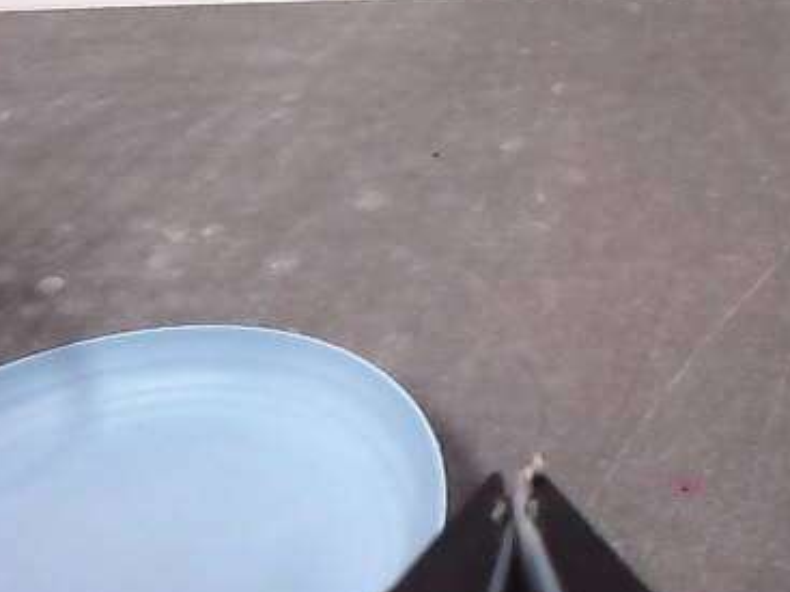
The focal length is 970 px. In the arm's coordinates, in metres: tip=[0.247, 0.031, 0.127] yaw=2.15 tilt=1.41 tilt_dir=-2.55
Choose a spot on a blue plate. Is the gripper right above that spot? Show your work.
Blue plate: pixel (158, 506)
Going straight down, the gripper lands: below the picture
Error right in the picture: about -0.116 m
Error up in the picture: about 0.130 m
Picture right, in the arm's axes = (cos(yaw), sin(yaw)) = (cos(2.15), sin(2.15)) = (-0.547, 0.837)
Picture up, in the arm's axes = (-sin(yaw), cos(yaw)) = (-0.837, -0.547)
Move = error right * picture right + error up * picture up = -0.116 * (-0.547, 0.837) + 0.130 * (-0.837, -0.547) = (-0.045, -0.168) m
New position = tip + move = (0.247, 0.031) + (-0.045, -0.168) = (0.202, -0.137) m
Length of the move = sqrt((-0.045)^2 + (-0.168)^2) = 0.174 m
Lined up (within 0.02 m)? 0.174 >= 0.02, so no
